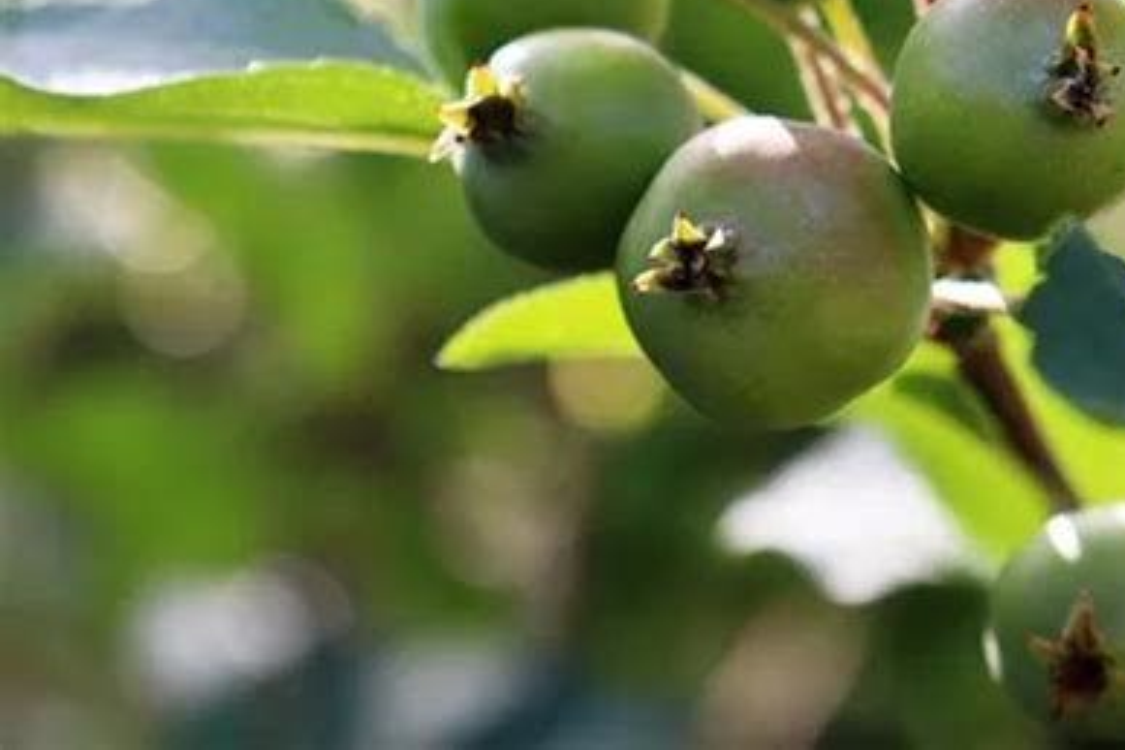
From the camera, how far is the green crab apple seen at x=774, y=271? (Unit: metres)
0.299m or so.
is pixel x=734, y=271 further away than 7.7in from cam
yes
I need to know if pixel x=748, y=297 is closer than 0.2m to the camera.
no
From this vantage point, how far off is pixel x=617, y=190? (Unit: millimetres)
Roughly 321mm.
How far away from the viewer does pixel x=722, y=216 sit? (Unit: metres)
Around 0.300m.
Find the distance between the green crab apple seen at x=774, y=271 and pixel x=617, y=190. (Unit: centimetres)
About 2.6cm apart.
